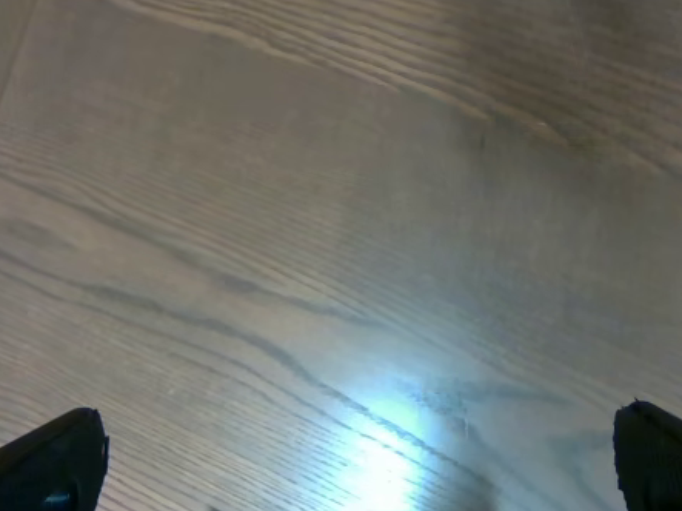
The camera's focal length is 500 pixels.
**Question:** What is the distance between the camera and point 404,333 (inches)? Digits only.
**Answer:** 15.7

**Question:** What is the depth value of point 262,108 (inches)? Digits only.
**Answer:** 17.3

**Question:** Quick one: depth of point 656,113 (inches)? Digits only.
**Answer:** 14.0

**Question:** Verify: point 33,239 has smaller depth from the camera than point 590,128. Yes or no?
**Answer:** No

**Question:** What depth does the camera see point 368,77 at (inches)? Digits only.
**Answer:** 16.3

**Question:** Guess how far point 150,207 is from the lens. (in inches) Digits only.
**Answer:** 18.2

**Question:** How far do you reckon point 33,239 is from point 656,113 (inches)? Digits only.
**Answer:** 21.8

